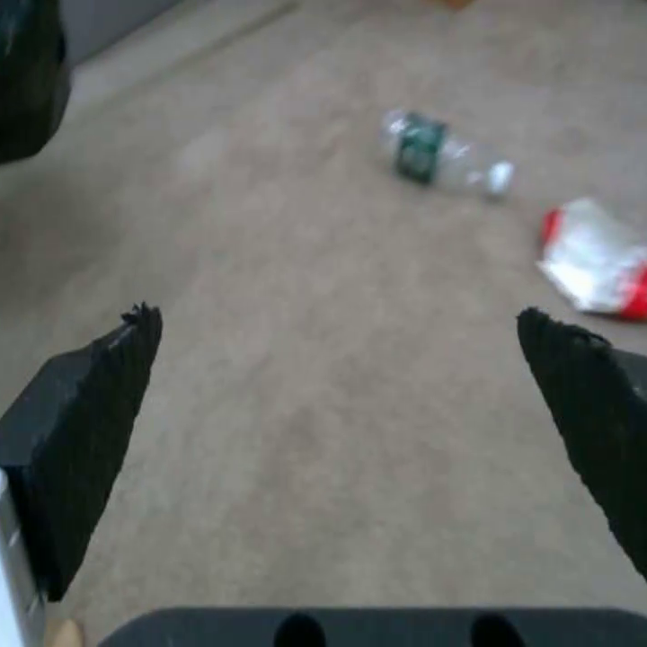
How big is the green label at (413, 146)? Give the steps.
True size ≈ 5.5 cm
Edges: (399, 143), (439, 153)
Size in the image = √((439 - 399)² + (153 - 143)²) = 41 px
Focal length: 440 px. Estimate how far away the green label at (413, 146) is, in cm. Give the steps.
Depth = focal length × true size / size in the image = 440 × 5.5 / 41 = 59.0 cm
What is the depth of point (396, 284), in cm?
49.7
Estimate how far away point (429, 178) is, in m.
0.591
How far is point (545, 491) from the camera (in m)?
0.369
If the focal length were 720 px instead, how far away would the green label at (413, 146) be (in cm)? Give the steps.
Depth = focal length × true size / size in the image = 720 × 5.5 / 41 = 96.6 cm
